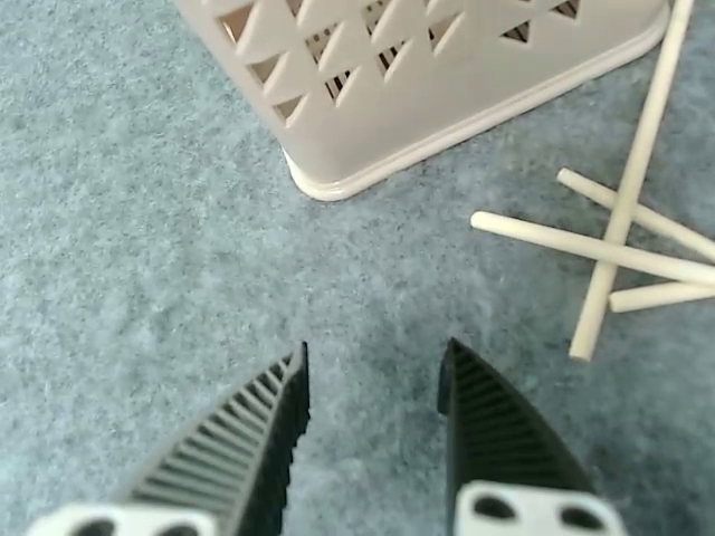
The surface at (x=101, y=299) appears at a camera distance of nineteen centimetres.
The camera sees the surface at (x=550, y=268) at a depth of fifteen centimetres.
The distance from the camera to the surface at (x=657, y=41) is sixteen centimetres.
Along the camera's viewing axis, the surface at (x=125, y=72) is twenty-three centimetres out.
The camera sees the surface at (x=644, y=162) at a depth of fifteen centimetres.
From the surface at (x=125, y=72) to the surface at (x=657, y=41) it is twenty-two centimetres.
Measured from the camera, the surface at (x=220, y=363) is seventeen centimetres away.
